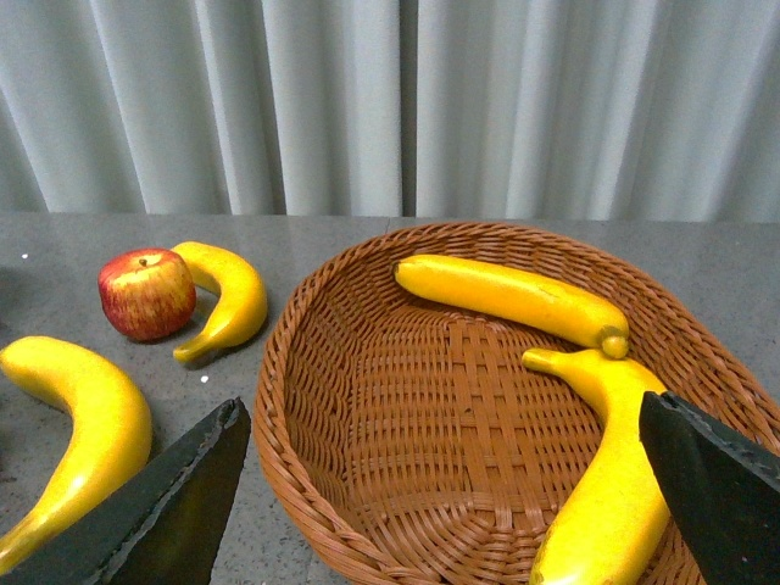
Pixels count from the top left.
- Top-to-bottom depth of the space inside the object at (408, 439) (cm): 6
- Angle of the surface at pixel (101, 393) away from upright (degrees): 89
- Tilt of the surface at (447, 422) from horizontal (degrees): 1
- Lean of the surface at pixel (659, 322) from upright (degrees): 18
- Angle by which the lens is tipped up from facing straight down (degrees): 60
